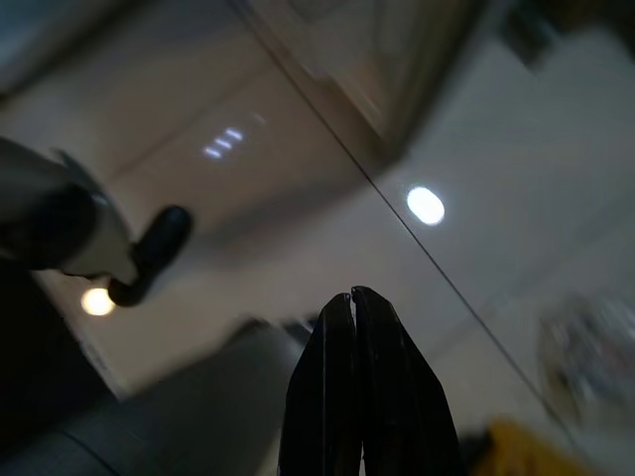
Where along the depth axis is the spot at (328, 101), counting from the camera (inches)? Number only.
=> 28.5
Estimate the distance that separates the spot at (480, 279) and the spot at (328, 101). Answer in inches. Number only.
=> 16.1
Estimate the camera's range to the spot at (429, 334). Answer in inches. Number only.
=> 26.5
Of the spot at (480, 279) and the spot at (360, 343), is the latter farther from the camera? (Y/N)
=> N
